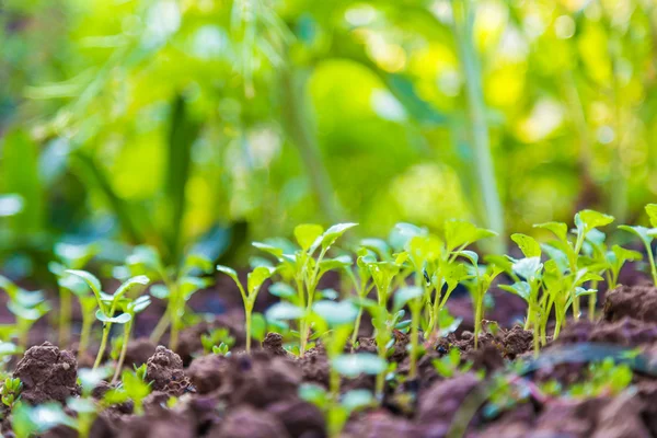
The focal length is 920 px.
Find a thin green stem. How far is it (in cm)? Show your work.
Location: (123, 350)
Edges: (113, 383), (131, 315)
Apparent size = sqrt((131 - 113)^2 + (383 - 315)^2) = 70 px
Physical size ≈ 3.7 cm
Depth = focal length * physical size / apparent size = 920 * 3.7 / 70 = 48.6 cm
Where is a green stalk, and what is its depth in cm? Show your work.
Location: (307, 140)
Edges: (284, 68), (333, 222)
Apparent size = sqrt((333 - 284)^2 + (222 - 68)^2) = 162 px
Physical size ≈ 15.5 cm
Depth = focal length * physical size / apparent size = 920 * 15.5 / 162 = 88.0 cm
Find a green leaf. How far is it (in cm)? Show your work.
Location: (359, 365)
Edges: (332, 364), (387, 365)
Apparent size = sqrt((387 - 332)^2 + (365 - 364)^2) = 55 px
Physical size ≈ 2.0 cm
Depth = focal length * physical size / apparent size = 920 * 2.0 / 55 = 33.5 cm
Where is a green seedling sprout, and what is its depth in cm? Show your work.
Location: (308, 265)
Edges: (300, 353), (315, 225)
Apparent size = sqrt((315 - 300)^2 + (353 - 225)^2) = 129 px
Physical size ≈ 6.5 cm
Depth = focal length * physical size / apparent size = 920 * 6.5 / 129 = 46.4 cm
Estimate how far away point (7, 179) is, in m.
1.011
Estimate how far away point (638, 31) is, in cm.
98.2
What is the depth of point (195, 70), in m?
0.910
